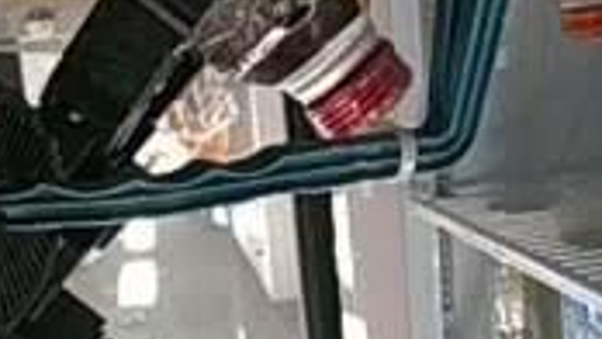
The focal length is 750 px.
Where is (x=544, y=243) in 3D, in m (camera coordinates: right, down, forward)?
(0.175, 0.054, 0.538)

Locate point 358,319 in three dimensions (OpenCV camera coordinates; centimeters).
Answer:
(6.1, 16.2, 79.9)

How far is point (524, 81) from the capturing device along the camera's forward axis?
2.382ft

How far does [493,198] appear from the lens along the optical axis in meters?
0.72

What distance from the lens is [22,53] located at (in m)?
0.76

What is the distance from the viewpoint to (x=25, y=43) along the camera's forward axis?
29.70 inches

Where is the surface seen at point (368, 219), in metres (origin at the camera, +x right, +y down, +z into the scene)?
(0.071, 0.053, 0.788)

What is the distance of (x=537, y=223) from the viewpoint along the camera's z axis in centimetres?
60.2

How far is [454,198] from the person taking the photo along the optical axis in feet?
2.42

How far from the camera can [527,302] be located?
25.94 inches

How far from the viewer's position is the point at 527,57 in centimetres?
71.4

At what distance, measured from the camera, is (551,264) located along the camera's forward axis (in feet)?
1.58

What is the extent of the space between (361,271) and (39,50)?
15.70 inches
